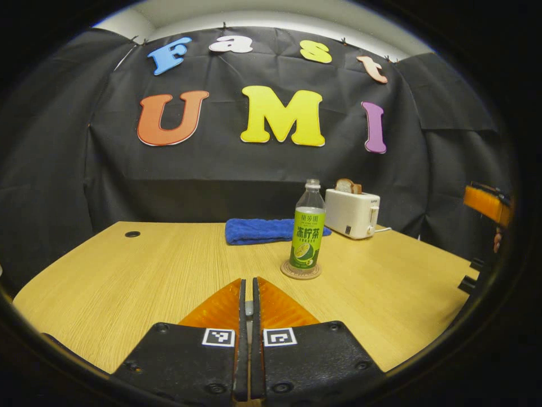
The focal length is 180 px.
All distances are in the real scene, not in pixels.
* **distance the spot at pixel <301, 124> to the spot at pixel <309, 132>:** 4.8cm
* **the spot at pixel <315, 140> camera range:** 65.8cm
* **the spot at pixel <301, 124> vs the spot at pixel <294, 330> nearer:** The spot at pixel <294, 330>
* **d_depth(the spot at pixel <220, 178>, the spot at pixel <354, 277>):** 29.2cm
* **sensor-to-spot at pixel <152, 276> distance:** 26.3cm
